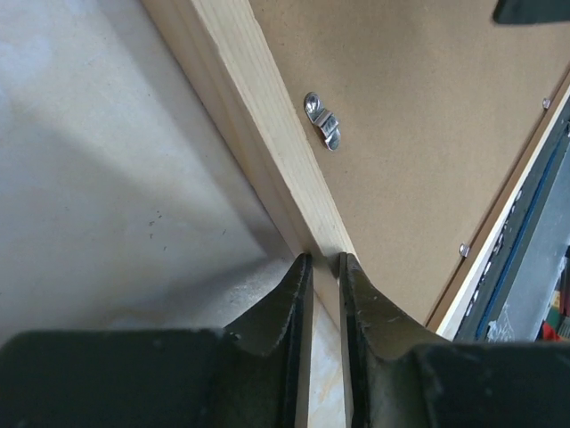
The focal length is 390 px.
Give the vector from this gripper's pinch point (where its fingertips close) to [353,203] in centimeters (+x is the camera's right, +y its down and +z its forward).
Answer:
(1.5, -2.4, 2.7)

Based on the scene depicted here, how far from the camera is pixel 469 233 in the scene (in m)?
0.28

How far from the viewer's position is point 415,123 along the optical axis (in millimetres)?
194

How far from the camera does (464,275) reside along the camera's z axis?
0.28 metres

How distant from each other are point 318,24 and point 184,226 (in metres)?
0.08

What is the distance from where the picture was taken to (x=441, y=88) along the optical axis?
204mm

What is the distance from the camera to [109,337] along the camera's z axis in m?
0.04

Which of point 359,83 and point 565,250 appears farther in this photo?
point 565,250

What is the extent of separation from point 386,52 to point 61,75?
0.13 metres

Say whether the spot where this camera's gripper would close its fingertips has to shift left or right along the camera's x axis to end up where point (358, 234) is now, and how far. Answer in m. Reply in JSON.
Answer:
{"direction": "right", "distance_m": 0.020}

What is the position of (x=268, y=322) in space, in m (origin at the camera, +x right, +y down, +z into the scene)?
(-0.003, 0.023, 0.083)

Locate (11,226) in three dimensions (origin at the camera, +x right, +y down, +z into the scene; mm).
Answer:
(-60, 3, 90)

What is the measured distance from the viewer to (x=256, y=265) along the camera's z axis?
0.15 m

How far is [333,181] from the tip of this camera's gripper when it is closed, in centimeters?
3.6

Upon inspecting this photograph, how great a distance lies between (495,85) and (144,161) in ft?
0.83

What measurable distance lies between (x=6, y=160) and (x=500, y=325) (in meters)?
0.54

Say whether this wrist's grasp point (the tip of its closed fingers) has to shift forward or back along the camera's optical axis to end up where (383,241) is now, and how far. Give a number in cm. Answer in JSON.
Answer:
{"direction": "forward", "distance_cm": 5.3}

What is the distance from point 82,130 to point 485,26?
0.778ft

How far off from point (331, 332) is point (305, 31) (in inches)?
5.48

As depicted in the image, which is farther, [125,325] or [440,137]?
[440,137]

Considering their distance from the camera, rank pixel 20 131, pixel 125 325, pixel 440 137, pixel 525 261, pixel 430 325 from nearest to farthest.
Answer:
pixel 20 131 < pixel 125 325 < pixel 440 137 < pixel 430 325 < pixel 525 261

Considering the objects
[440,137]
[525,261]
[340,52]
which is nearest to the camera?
[340,52]

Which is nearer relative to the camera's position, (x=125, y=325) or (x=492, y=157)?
(x=125, y=325)

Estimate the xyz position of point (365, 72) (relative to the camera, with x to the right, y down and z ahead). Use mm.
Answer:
(34, -59, 158)

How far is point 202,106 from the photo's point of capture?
0.11m

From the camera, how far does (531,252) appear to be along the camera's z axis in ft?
1.65

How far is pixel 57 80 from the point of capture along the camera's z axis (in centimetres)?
8.9
